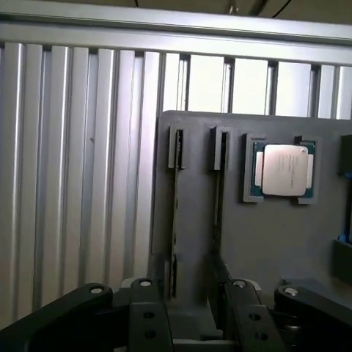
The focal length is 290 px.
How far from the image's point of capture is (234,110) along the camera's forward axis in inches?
10.26

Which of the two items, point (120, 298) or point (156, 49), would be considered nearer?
point (120, 298)

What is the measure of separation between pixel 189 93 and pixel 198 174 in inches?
2.85

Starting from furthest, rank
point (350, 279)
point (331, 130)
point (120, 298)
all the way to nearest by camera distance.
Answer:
point (331, 130), point (350, 279), point (120, 298)

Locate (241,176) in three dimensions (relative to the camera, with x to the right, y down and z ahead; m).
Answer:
(0.057, 0.001, 0.253)

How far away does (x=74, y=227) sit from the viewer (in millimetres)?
253

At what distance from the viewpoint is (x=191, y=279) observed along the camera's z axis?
25.4cm

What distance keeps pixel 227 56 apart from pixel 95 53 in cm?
11.8

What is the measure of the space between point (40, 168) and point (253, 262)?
0.207m

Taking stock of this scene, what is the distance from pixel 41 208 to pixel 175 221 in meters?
0.121

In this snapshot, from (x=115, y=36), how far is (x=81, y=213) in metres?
0.160

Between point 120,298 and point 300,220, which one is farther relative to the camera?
point 300,220

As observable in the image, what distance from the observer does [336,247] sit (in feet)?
0.854

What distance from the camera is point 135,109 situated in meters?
0.257

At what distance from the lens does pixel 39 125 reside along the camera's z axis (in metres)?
0.250

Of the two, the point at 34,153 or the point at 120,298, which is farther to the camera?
the point at 34,153

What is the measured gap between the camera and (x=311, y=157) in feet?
0.810

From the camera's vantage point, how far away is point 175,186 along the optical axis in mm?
239

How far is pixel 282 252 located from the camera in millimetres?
259

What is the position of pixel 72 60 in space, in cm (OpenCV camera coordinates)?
(-9.1, -10.2, 25.0)

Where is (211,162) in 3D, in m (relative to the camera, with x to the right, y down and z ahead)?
(0.029, -0.011, 0.241)

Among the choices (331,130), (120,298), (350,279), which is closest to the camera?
(120,298)

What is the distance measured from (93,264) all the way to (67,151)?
10.3cm
